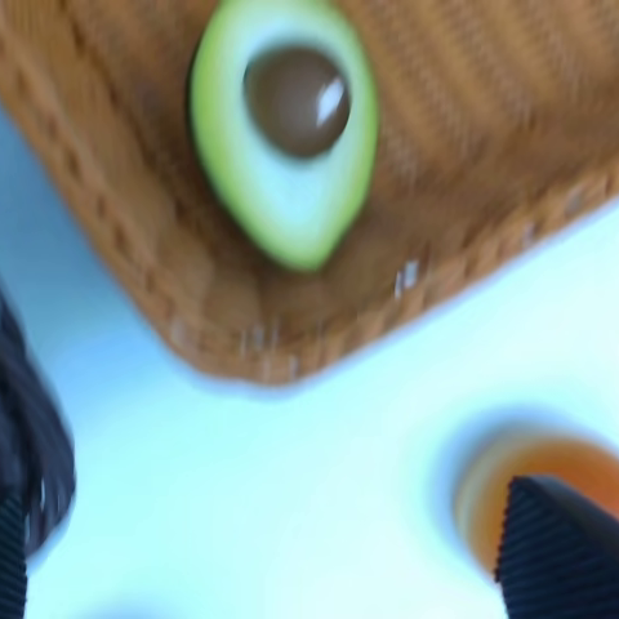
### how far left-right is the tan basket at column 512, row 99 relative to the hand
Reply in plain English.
About 0.091 m to the right.

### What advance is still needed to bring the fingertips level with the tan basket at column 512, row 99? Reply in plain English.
That'd be 0.176 m.

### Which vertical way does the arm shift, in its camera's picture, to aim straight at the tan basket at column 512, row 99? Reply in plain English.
Go up.

